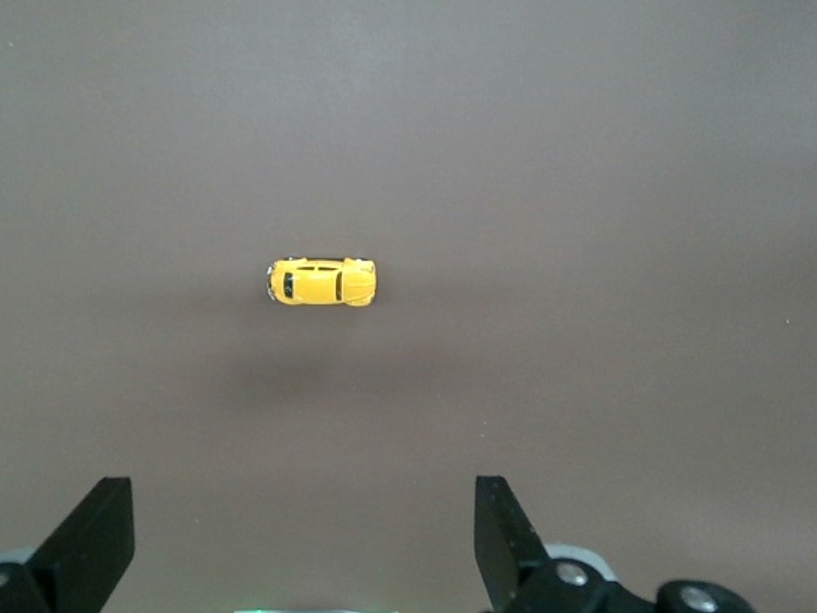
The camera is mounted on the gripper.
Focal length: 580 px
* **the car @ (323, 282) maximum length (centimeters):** 10.7
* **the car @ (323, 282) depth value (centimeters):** 56.9
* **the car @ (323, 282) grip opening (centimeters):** 4.6
